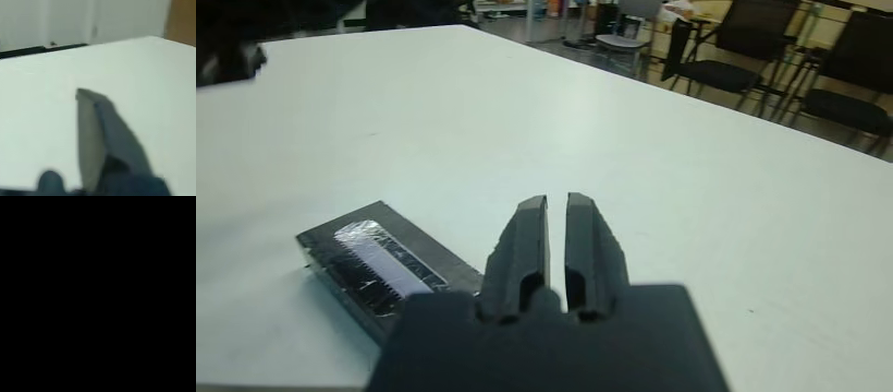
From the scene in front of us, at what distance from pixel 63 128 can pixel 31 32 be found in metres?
2.337

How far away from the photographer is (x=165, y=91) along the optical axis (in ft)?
1.824

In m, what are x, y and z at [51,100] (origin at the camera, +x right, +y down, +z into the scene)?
(-0.078, 0.003, 0.464)

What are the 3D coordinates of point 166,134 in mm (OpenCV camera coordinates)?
(93, 53, 417)

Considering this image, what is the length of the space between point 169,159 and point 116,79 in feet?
0.822

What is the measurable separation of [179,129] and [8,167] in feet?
0.849

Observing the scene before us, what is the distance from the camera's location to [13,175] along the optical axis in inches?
11.19

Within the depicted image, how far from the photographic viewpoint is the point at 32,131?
1.206ft

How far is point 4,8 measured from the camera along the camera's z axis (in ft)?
7.703

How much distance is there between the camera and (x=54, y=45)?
2723 mm

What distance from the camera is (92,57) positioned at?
69.5 cm

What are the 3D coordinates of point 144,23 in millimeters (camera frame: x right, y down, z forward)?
(347, -577, 2333)

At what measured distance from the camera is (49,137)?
36.4cm

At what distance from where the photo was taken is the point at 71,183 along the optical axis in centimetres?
29.3

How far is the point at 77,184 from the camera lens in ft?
0.964

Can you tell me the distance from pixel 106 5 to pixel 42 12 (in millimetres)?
575
